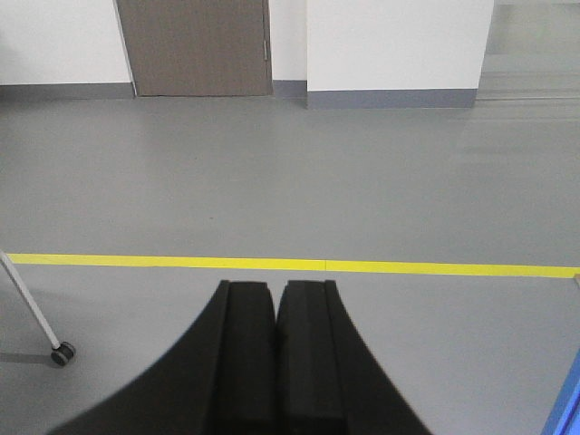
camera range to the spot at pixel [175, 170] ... 2125 mm.
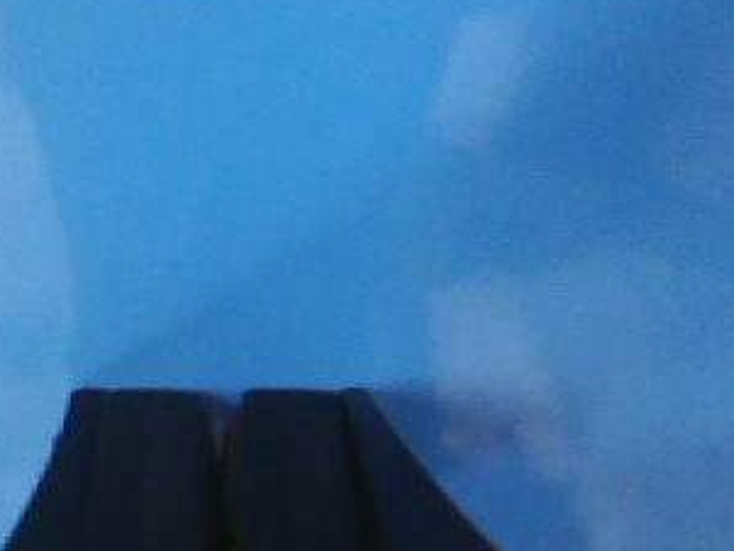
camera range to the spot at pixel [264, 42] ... 105 mm.
